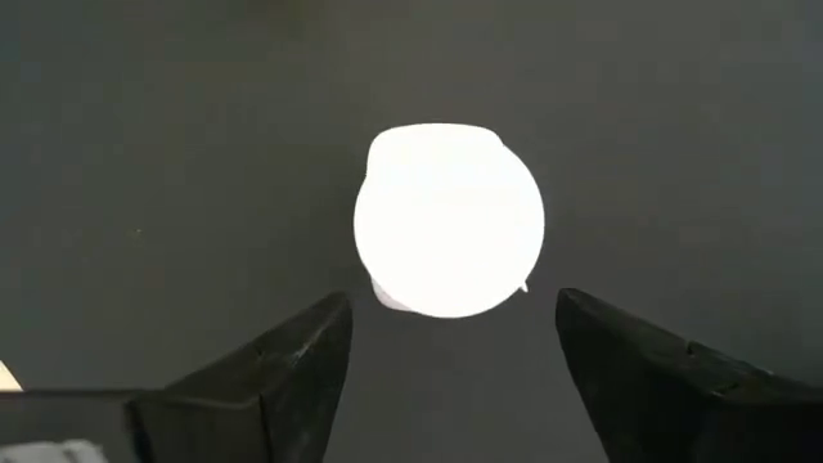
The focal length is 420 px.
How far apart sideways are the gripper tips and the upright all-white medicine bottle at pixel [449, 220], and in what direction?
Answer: left by 0.3 cm
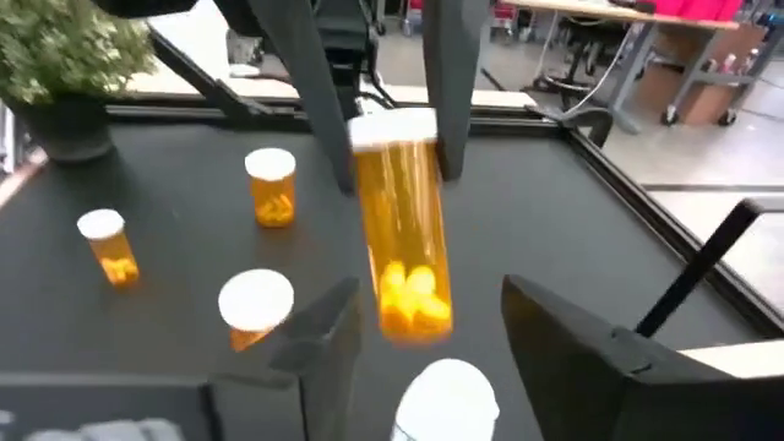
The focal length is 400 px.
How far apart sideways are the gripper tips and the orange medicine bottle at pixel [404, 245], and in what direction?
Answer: left by 0.7 cm
